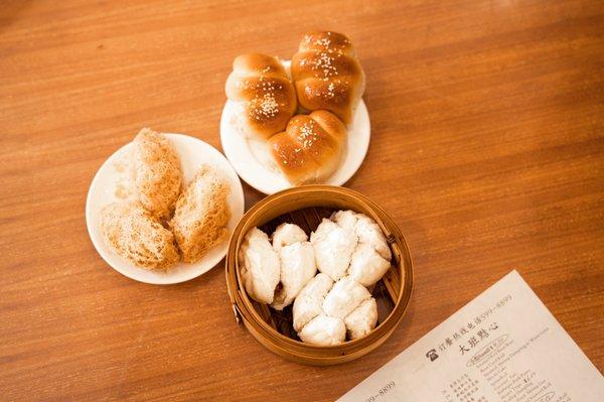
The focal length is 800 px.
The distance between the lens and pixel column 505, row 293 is 77.2 cm.
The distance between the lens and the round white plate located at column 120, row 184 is 77.7 cm.
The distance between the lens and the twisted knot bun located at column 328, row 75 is 79.5 cm.
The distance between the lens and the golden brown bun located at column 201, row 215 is 73.2 cm.
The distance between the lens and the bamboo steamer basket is 76.5 cm.
